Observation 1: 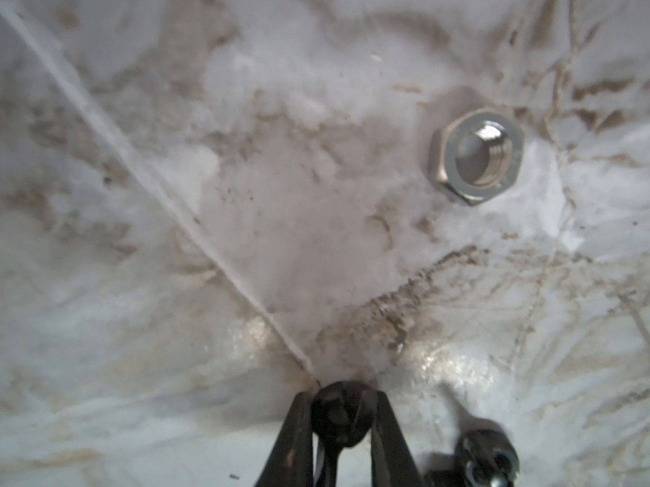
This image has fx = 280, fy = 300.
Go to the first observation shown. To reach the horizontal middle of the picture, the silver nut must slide left.
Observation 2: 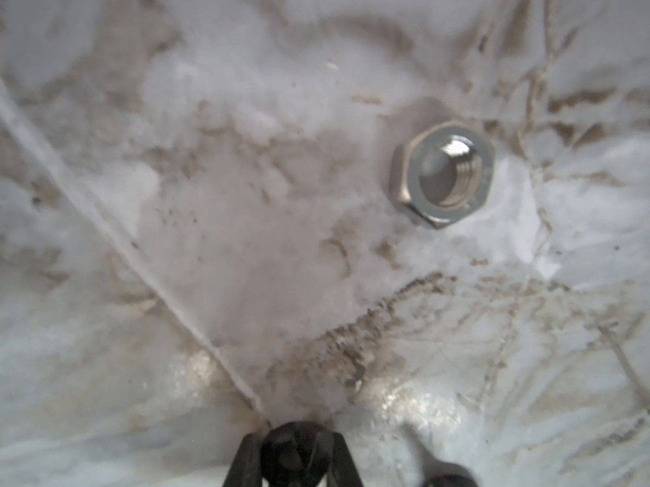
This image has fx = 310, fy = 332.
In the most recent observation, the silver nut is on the right.
